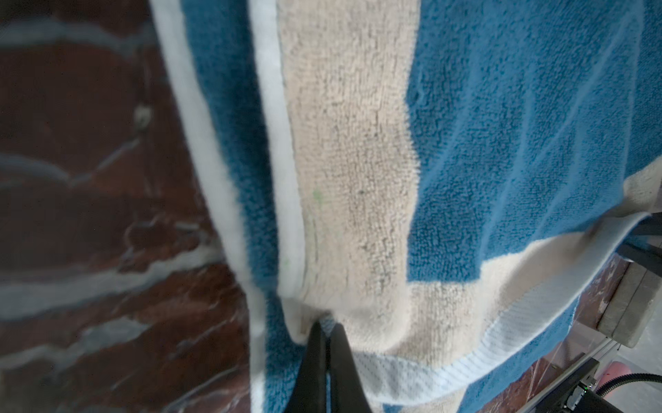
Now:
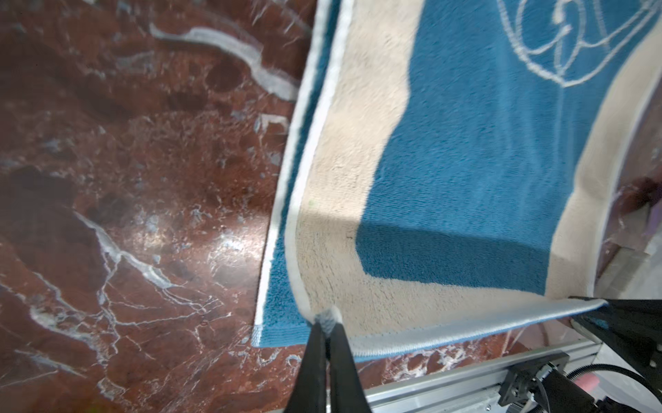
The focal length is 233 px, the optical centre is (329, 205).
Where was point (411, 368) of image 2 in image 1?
out of view
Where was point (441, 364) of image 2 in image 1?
out of view
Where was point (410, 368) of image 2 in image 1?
out of view
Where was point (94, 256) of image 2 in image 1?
out of view
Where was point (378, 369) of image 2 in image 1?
out of view
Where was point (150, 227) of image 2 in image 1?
out of view
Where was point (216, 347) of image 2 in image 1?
out of view
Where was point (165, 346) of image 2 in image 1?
out of view
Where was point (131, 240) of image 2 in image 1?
out of view
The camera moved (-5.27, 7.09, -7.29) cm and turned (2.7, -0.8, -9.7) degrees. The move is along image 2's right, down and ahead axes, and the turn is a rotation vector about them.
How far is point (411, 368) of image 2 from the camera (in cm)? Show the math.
Match in image 1: out of view, so can't triangulate
Estimated depth ≈ 25.8 cm
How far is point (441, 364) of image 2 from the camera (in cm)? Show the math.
Match in image 1: out of view, so can't triangulate
Estimated depth ≈ 28.0 cm
